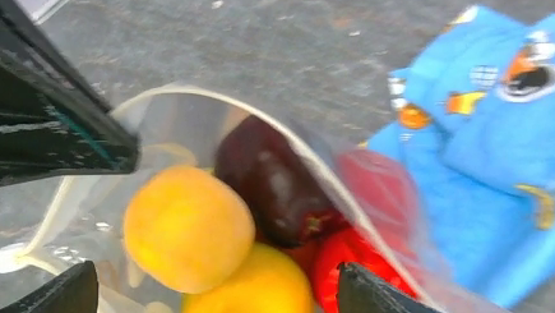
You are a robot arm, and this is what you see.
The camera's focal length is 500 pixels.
the yellow fruit at pixel (189, 230) or the red fruit at pixel (257, 162) nearer to camera

It looks like the yellow fruit is nearer.

What's the actual width across the yellow fruit at pixel (189, 230)?

Around 2.4 inches, I'd say.

